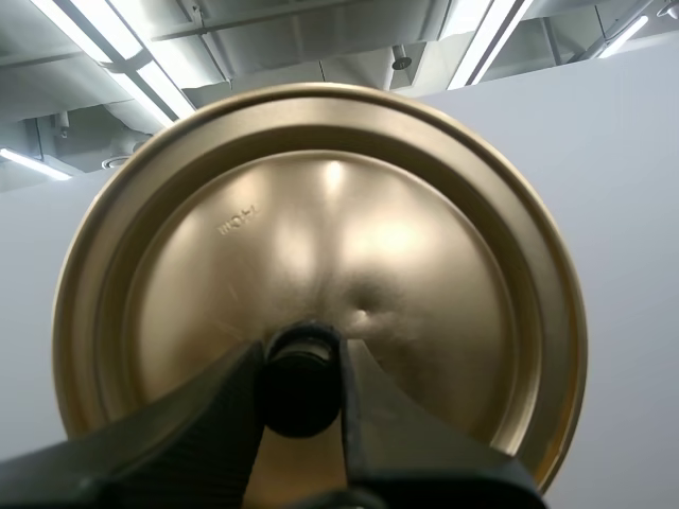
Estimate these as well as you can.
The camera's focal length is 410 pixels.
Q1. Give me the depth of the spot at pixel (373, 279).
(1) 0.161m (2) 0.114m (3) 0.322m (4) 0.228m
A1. (1)

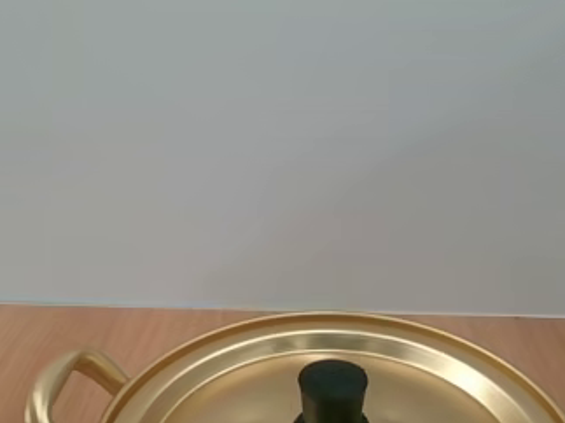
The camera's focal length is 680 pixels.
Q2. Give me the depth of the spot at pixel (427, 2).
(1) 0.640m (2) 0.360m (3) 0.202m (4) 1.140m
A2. (2)

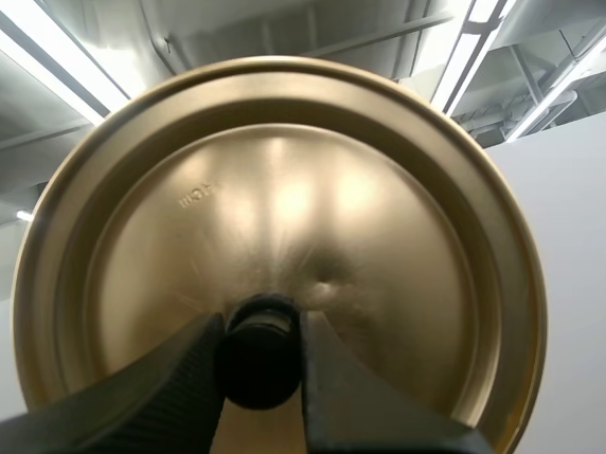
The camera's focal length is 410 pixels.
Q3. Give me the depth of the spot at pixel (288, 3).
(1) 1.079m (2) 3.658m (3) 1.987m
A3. (3)

